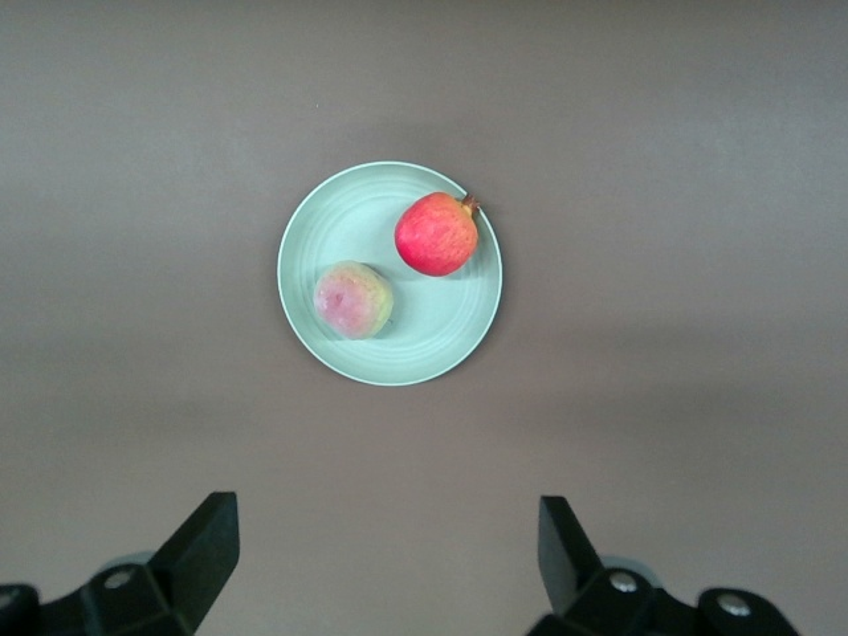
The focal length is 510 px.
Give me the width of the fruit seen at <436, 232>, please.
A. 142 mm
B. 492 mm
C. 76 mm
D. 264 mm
C
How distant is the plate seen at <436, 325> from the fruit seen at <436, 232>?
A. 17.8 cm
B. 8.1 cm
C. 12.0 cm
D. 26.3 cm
C
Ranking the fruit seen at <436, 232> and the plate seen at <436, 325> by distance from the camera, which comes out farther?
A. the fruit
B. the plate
B
